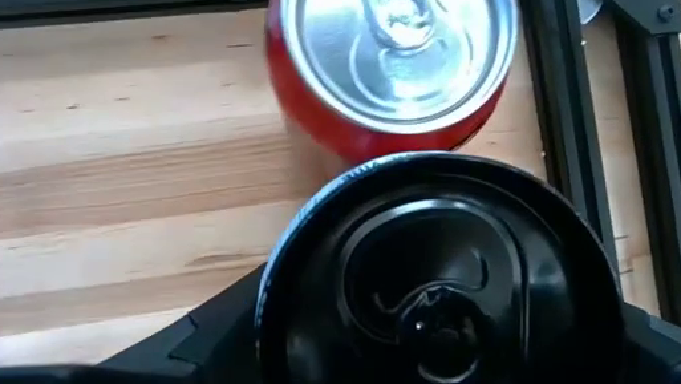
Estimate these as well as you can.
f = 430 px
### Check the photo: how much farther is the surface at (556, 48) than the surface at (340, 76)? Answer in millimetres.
Seen from the camera, the surface at (556, 48) lies further off than the surface at (340, 76) by about 120 mm.

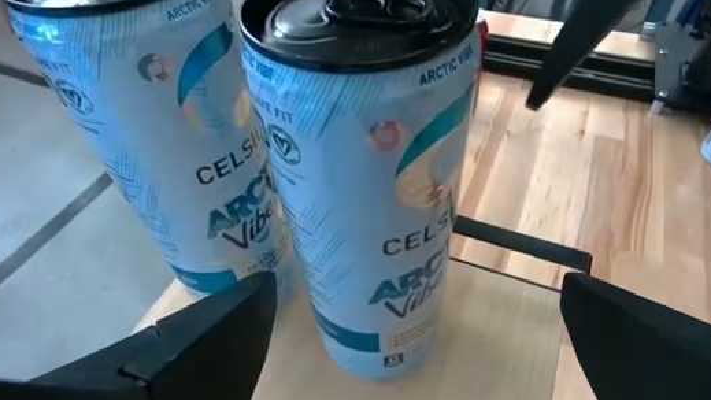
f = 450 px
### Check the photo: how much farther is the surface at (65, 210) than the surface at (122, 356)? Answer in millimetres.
Seen from the camera, the surface at (65, 210) lies further off than the surface at (122, 356) by about 1650 mm.

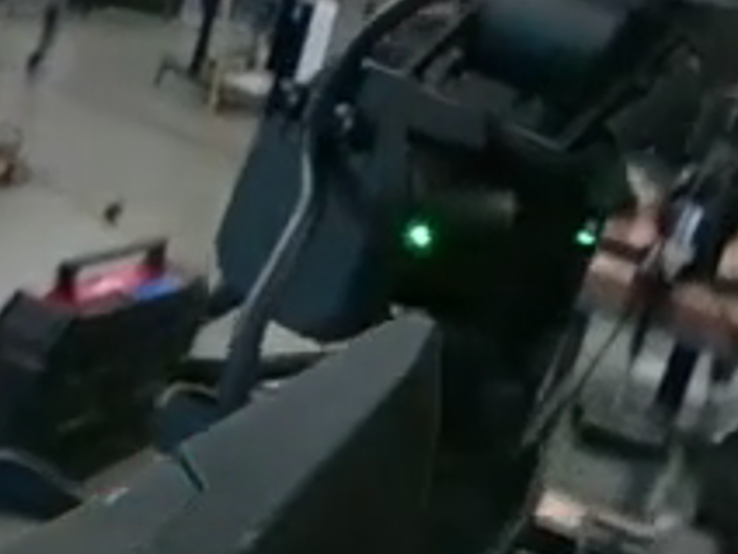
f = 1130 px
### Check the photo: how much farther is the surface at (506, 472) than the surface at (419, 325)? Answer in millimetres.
Seen from the camera, the surface at (506, 472) lies further off than the surface at (419, 325) by about 274 mm.

